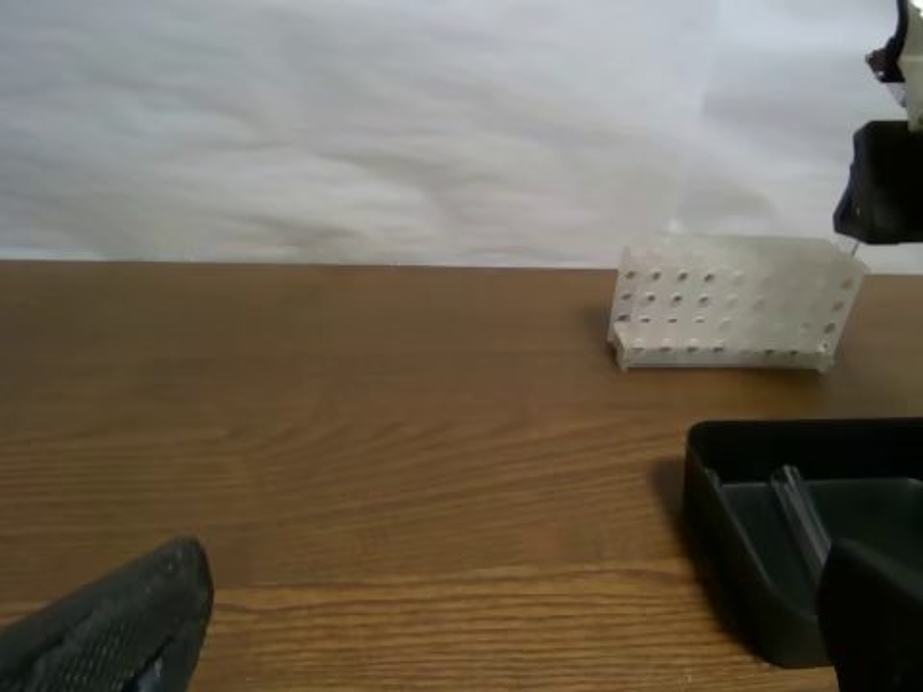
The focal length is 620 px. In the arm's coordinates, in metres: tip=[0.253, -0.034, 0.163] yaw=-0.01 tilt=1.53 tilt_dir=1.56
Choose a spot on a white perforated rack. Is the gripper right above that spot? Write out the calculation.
White perforated rack: at (735, 300)
Going straight down, the gripper lands: below the image
Gap right in the image ≈ 0.173 m
Gap up in the image ≈ 0.378 m
Image right, in the arm's axes = (cos(yaw), sin(yaw)) = (cos(-0.01), sin(-0.01)) = (1.000, -0.010)
Image up, in the arm's axes = (-sin(yaw), cos(yaw)) = (0.010, 1.000)
Move = gap right * image right + gap up * image up = 0.173 * (1.000, -0.010) + 0.378 * (0.010, 1.000) = (0.177, 0.376) m
Target = tip + move = (0.253, -0.034) + (0.177, 0.376) = (0.430, 0.342) m
Distance to move = sqrt(0.177^2 + 0.376^2) = 0.416 m
Lined up (within 0.02 m)? 0.416 >= 0.02, so no
